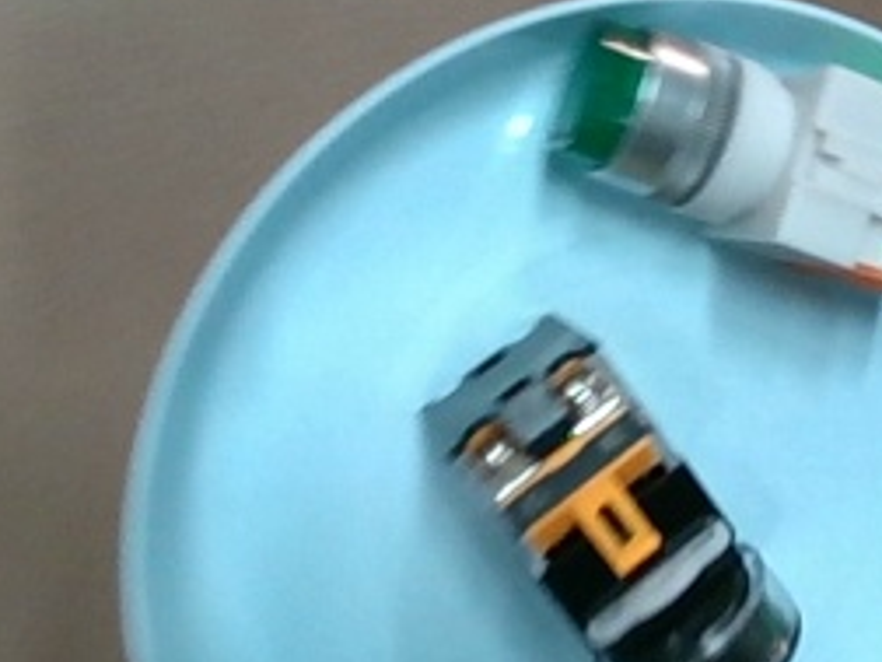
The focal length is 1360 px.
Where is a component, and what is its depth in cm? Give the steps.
Position in the image: (684, 614)
Edges: (546, 586), (692, 477)
Apparent size = √((692 - 546)² + (586 - 477)²) = 182 px
Actual size ≈ 2.9 cm
Depth = focal length · actual size / apparent size = 1360 · 2.9 / 182 = 21.7 cm
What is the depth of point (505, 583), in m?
0.25
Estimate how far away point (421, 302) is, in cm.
23.6
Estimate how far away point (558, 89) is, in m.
0.24
